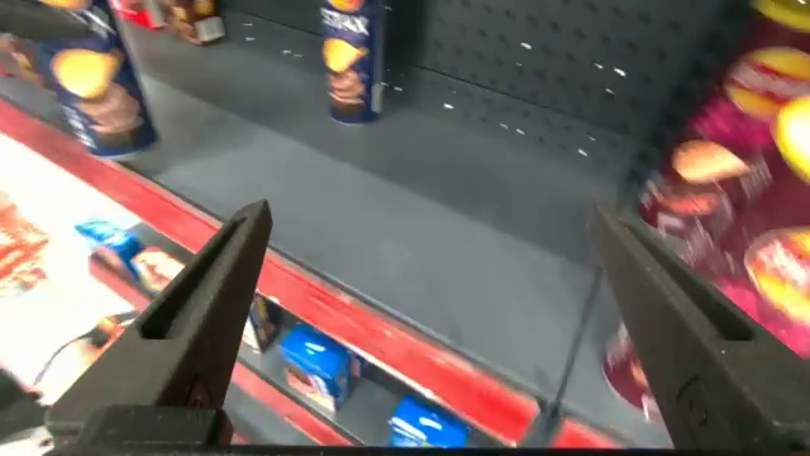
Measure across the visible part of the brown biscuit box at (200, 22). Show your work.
Real size: about 8.0 cm
Endpoints: (167, 22), (222, 22)
Size in the image = 222 - 167 = 55 px
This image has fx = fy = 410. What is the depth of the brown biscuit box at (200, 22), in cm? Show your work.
Distance from the camera = focal length * real size / size in the image = 410 * 8.0 / 55 = 59.6 cm
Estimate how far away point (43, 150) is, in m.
0.476
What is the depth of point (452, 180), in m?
0.436
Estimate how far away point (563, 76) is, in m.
0.463
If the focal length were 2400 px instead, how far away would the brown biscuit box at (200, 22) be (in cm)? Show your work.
Distance from the camera = focal length * real size / size in the image = 2400 * 8.0 / 55 = 349.1 cm
